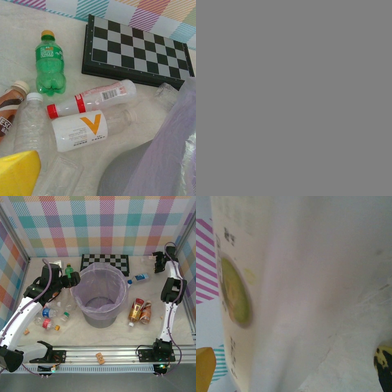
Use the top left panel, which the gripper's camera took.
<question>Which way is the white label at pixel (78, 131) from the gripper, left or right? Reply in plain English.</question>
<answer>Looks like left.</answer>
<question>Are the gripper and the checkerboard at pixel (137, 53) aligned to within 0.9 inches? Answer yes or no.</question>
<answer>No</answer>
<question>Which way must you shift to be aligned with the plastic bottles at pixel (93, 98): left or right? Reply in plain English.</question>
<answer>Left, no doubt.</answer>
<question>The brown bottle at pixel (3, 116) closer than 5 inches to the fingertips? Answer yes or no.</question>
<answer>No</answer>
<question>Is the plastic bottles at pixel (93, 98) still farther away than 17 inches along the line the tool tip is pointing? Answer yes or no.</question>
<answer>No</answer>
